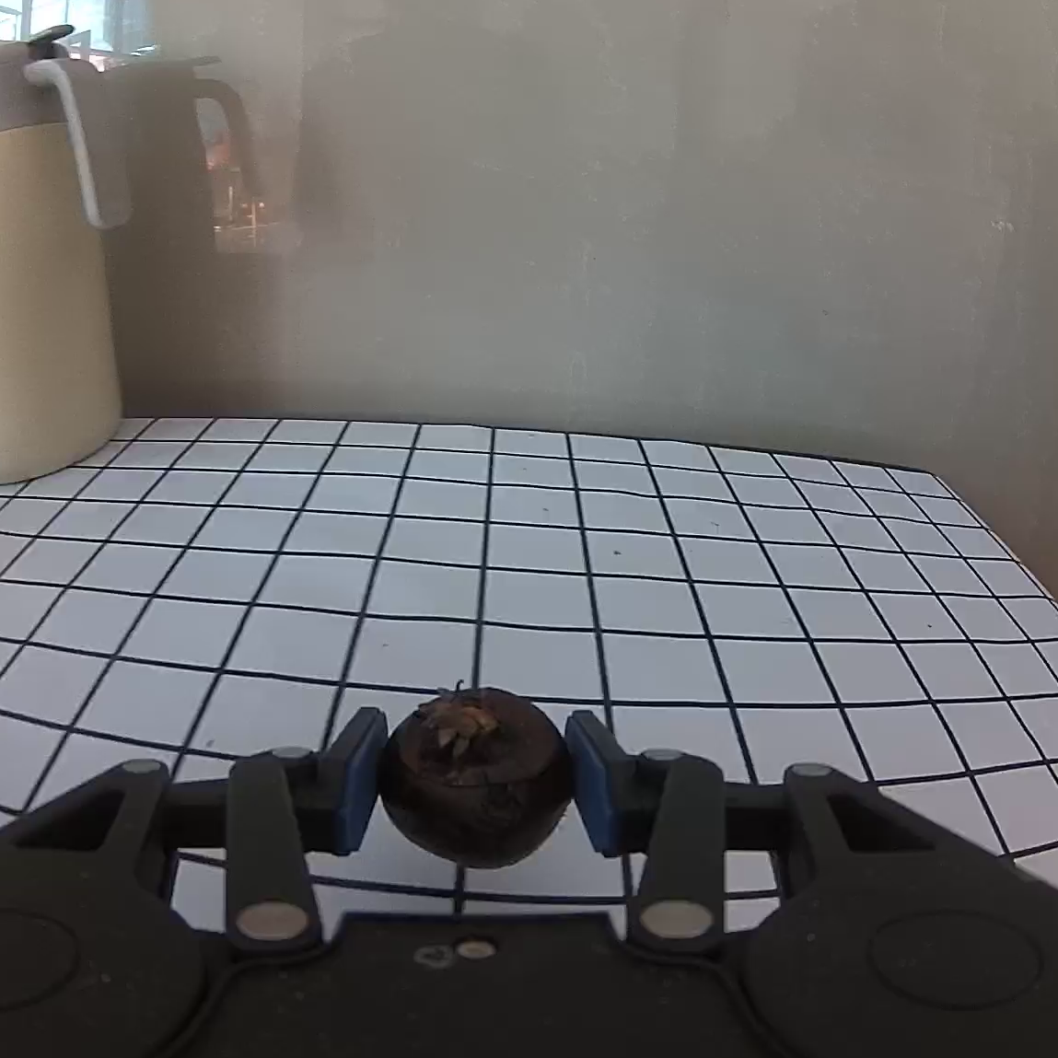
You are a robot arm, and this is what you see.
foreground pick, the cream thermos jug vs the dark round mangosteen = the dark round mangosteen
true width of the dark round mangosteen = 0.035 m
